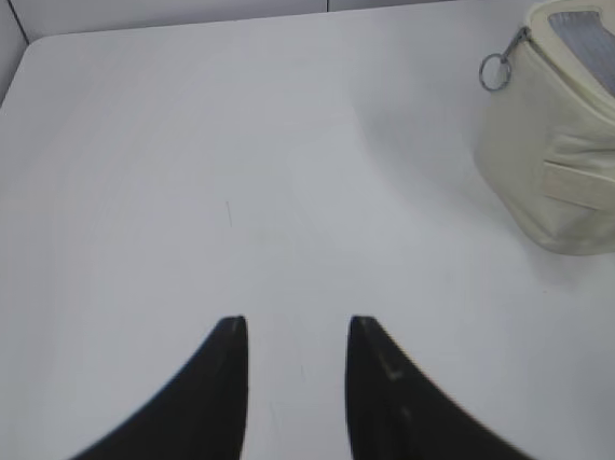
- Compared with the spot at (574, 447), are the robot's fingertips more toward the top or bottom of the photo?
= Top.
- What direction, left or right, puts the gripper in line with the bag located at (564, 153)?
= right
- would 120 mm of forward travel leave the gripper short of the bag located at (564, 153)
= Yes.
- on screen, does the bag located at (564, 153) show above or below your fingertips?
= Above.
